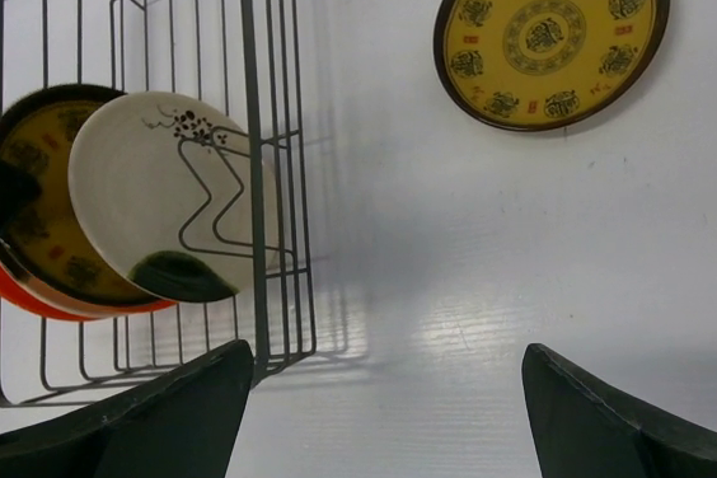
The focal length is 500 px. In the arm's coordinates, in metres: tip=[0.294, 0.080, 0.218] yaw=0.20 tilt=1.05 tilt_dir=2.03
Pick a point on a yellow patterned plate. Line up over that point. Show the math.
Yellow patterned plate: at (529, 59)
Going straight down, the gripper lands at: (518, 353)
Offset right in the image ≈ 0.015 m
Offset up in the image ≈ 0.197 m
Image right, in the arm's axes = (cos(yaw), sin(yaw)) = (cos(0.20), sin(0.20)) = (0.980, 0.199)
Image up, in the arm's axes = (-sin(yaw), cos(yaw)) = (-0.199, 0.980)
Move = offset right × image right + offset up × image up = 0.015 × (0.980, 0.199) + 0.197 × (-0.199, 0.980) = (-0.025, 0.196) m
Goal = tip + move = (0.294, 0.080) + (-0.025, 0.196) = (0.269, 0.276) m
Length of the move = √((-0.025)² + 0.196²) = 0.198 m
Already lined up (within 0.02 m)? 0.198 ≥ 0.02, so no
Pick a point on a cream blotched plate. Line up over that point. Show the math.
Cream blotched plate: at (151, 214)
Going straight down, the gripper lands at: (518, 353)
Offset right in the image ≈ -0.214 m
Offset up in the image ≈ 0.089 m
Image right, in the arm's axes = (cos(yaw), sin(yaw)) = (cos(0.20), sin(0.20)) = (0.980, 0.199)
Image up, in the arm's axes = (-sin(yaw), cos(yaw)) = (-0.199, 0.980)
Move = offset right × image right + offset up × image up = -0.214 × (0.980, 0.199) + 0.089 × (-0.199, 0.980) = (-0.227, 0.045) m
Goal = tip + move = (0.294, 0.080) + (-0.227, 0.045) = (0.067, 0.125) m
Length of the move = √((-0.227)² + 0.045²) = 0.231 m
Already lined up (within 0.02 m)? 0.231 ≥ 0.02, so no
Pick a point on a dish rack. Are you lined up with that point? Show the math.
Dish rack: at (221, 46)
Going straight down, the gripper lands at: (518, 353)
Offset right in the image ≈ -0.257 m
Offset up in the image ≈ 0.276 m
Image right, in the arm's axes = (cos(yaw), sin(yaw)) = (cos(0.20), sin(0.20)) = (0.980, 0.199)
Image up, in the arm's axes = (-sin(yaw), cos(yaw)) = (-0.199, 0.980)
Move = offset right × image right + offset up × image up = -0.257 × (0.980, 0.199) + 0.276 × (-0.199, 0.980) = (-0.307, 0.219) m
Goal = tip + move = (0.294, 0.080) + (-0.307, 0.219) = (-0.013, 0.299) m
Length of the move = √((-0.307)² + 0.219²) = 0.377 m
Lined up (within 0.02 m)? 0.377 ≥ 0.02, so no
